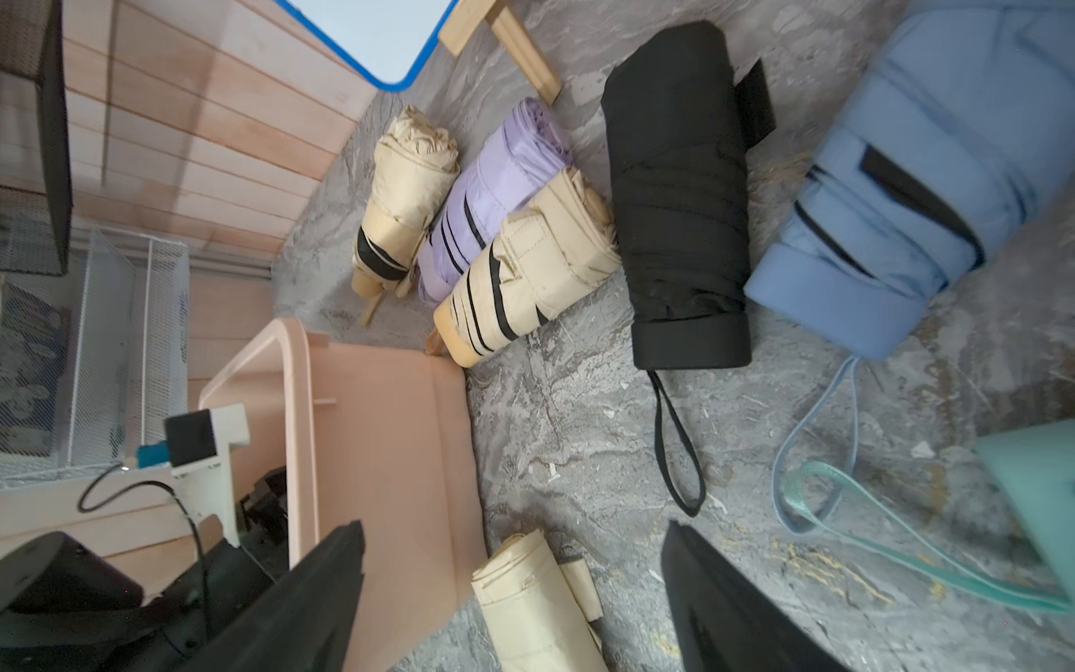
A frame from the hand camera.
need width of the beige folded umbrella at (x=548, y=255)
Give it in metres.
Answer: 0.061
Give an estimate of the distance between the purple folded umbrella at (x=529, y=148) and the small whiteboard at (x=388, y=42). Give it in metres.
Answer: 0.110
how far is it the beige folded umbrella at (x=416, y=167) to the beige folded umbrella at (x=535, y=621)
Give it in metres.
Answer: 0.311
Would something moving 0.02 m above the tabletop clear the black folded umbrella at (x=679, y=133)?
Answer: no
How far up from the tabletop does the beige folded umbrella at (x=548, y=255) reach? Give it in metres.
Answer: 0.046
